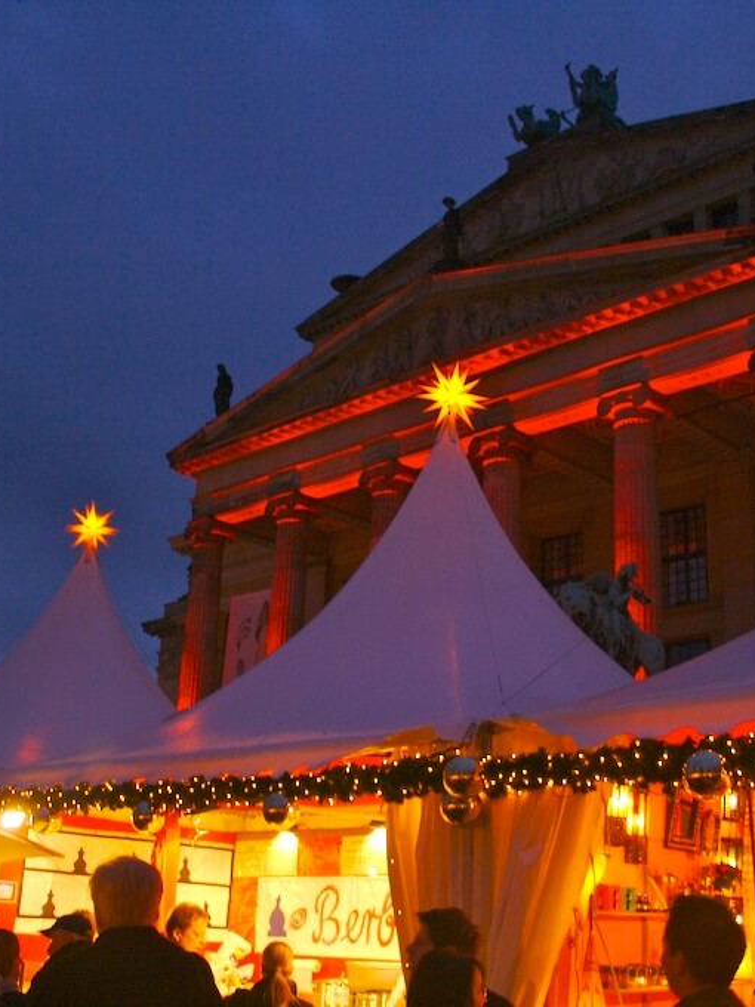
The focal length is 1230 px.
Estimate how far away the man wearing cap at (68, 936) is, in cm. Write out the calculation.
Edge pixels: (42, 934), (92, 915)
True size ≈ 31.8 cm
Size in pixels = √((92 − 42)² + (934 − 915)²) = 53 px
Depth = focal length × true size ÷ size in pixels = 1230 × 31.8 ÷ 53 = 738.0 cm
